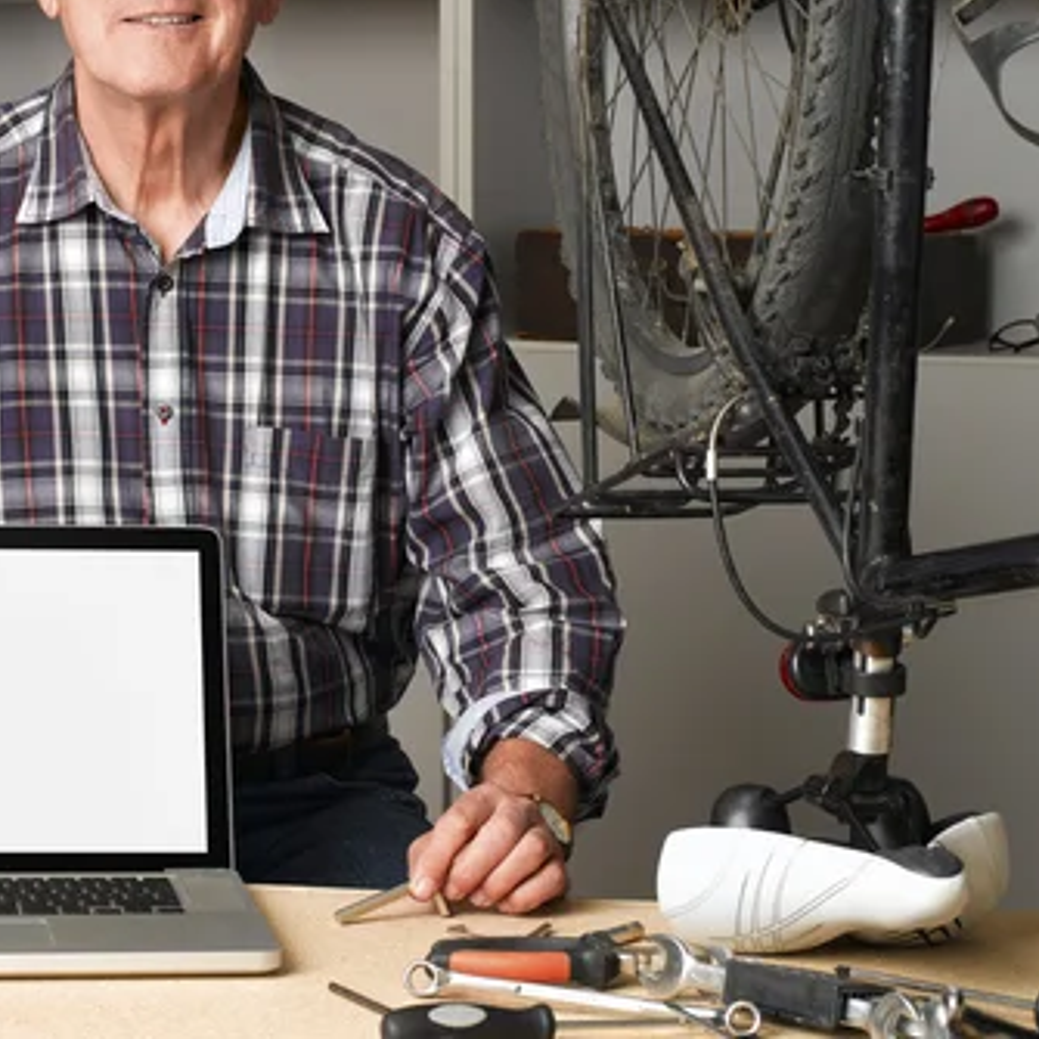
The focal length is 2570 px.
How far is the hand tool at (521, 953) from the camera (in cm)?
116.1
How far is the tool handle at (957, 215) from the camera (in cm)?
304.1
